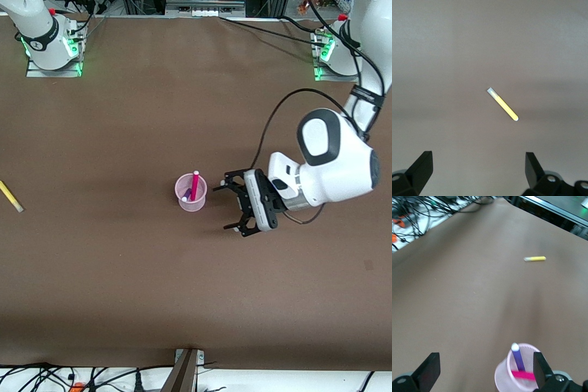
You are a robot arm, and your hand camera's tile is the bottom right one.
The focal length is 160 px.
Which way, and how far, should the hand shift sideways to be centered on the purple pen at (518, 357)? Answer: Right 0.054 m
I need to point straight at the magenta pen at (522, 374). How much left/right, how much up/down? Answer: Right 0.063 m and down 0.115 m
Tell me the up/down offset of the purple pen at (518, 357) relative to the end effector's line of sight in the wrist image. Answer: Down 0.080 m
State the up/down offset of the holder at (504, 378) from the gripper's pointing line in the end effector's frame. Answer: Down 0.122 m
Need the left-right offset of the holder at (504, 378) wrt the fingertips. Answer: Right 0.025 m
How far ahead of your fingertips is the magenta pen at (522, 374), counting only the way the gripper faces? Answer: 0.154 m
